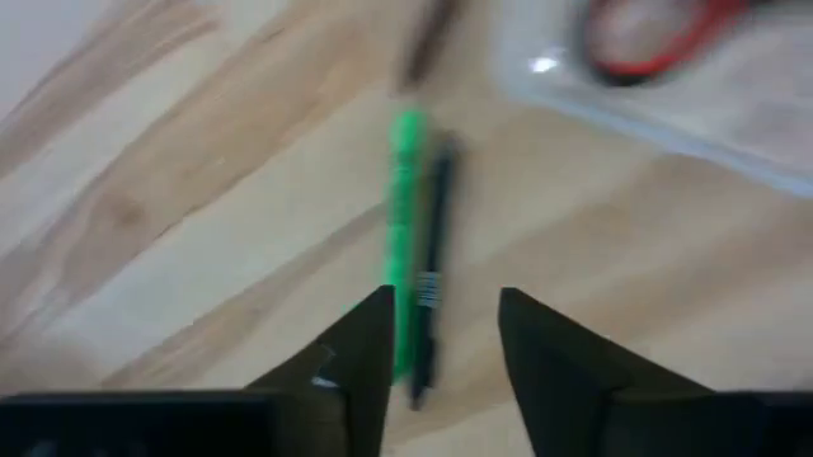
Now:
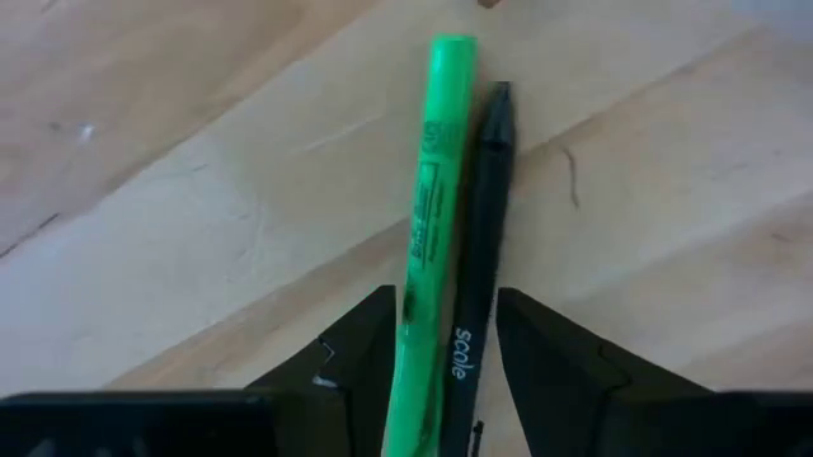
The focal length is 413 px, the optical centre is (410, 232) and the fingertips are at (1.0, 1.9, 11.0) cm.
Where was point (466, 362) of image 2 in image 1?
[431, 295]
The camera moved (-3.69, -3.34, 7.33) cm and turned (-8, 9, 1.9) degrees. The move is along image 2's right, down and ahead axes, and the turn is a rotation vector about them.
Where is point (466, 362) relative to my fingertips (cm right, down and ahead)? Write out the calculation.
Same point in image 1: (431, 295)
Lens distortion: small
With the camera's turn undone = (431, 295) rotated by (8, -9, -1.9) degrees = (367, 237)
Disparity in y = 237 - 362 = -125 px
Pixels from centre = 237 - 232 = 5 px
Depth = (focal length × move down - pixels from centre × move ahead) / disparity = (413 × (-3.34) - 5 × 7.33) / (-125) = (-1379.42 - 36.65) / (-125) = -1416.07 / (-125) = 11.3 cm
Right of the camera = (x - centre x) × depth / focal length = (466 - 410) × 11.3 / 413 = 1.5 cm
Down from the camera = (y - centre y) × depth / focal length = (362 - 232) × 11.3 / 413 = 3.6 cm
Offset = (right, down, depth) - fingertips = (1.5, 3.6, 11.3) - (1.0, 1.9, 11.0) = (0.5, 1.7, 0.3) cm
Between the fingers? maybe
